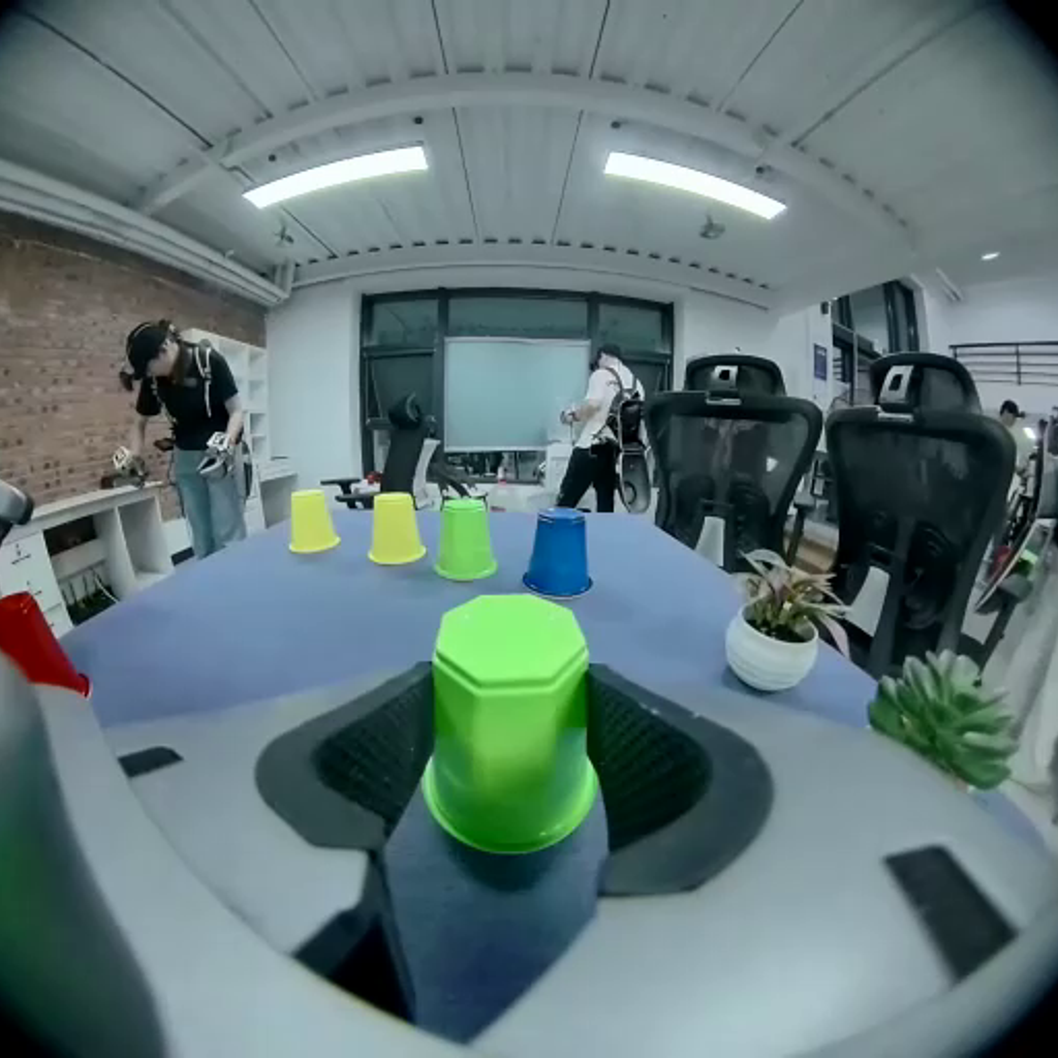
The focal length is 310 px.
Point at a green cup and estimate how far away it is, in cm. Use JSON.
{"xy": [509, 778], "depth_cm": 8.1}
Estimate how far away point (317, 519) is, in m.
0.390
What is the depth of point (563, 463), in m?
2.886
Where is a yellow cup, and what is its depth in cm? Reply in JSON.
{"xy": [397, 546], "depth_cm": 36.7}
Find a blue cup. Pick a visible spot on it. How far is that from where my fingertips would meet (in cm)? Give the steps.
Where the fingertips would meet: pixel (493, 663), depth ≈ 10.7 cm
Blue cup: pixel (558, 563), depth ≈ 30.1 cm
Ahead = object depth − fingertip depth = 30.1 − 10.7 = 19.4 cm
Right of the fingertips ≈ 5.2 cm
Down from the fingertips ≈ -0.8 cm
Distance = √(ahead² + right² + down²) = √(19.4² + 5.2² + (-0.8)²) = 20.1 cm
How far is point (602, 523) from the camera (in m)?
0.553
